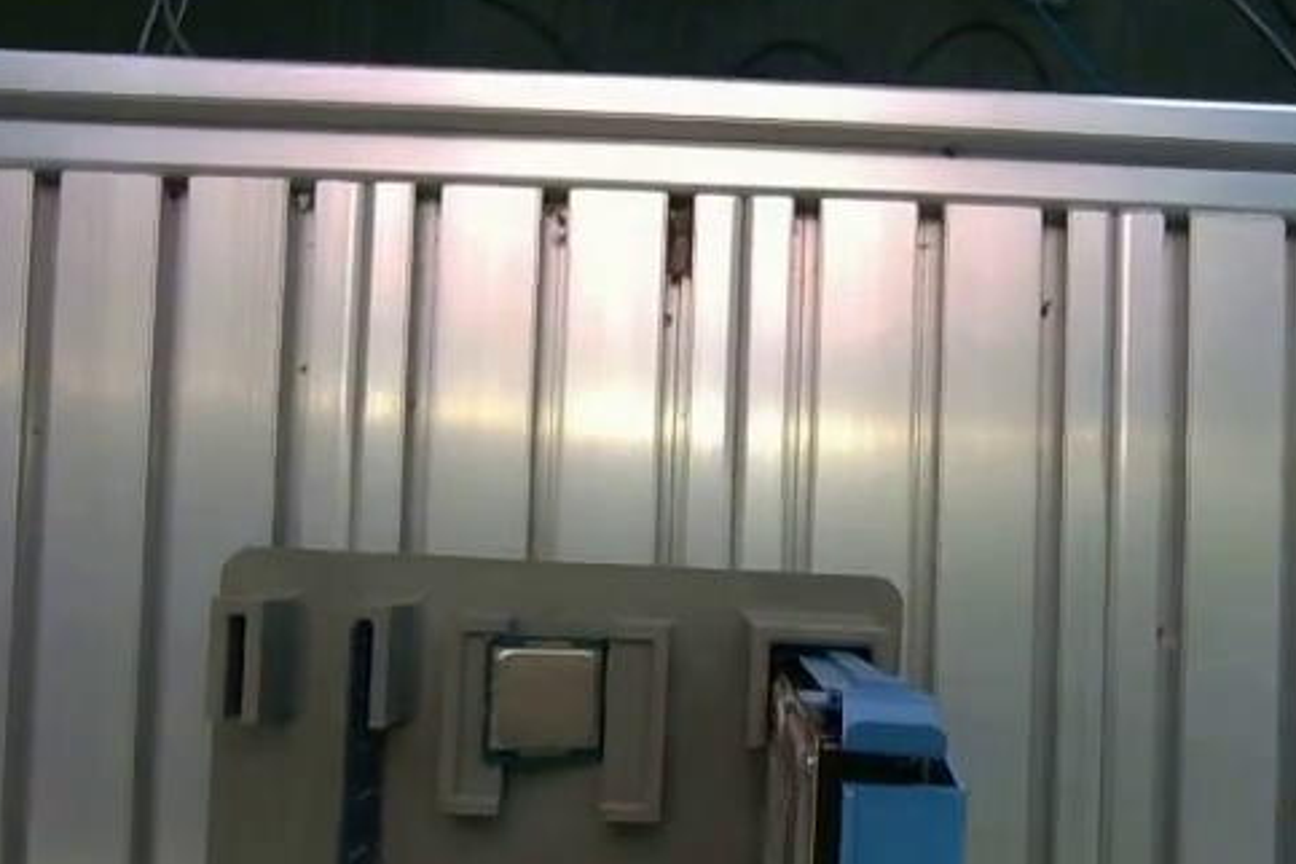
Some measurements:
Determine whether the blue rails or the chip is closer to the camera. blue rails
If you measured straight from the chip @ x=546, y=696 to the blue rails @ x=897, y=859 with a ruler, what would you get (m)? 0.163
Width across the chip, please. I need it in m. 0.032
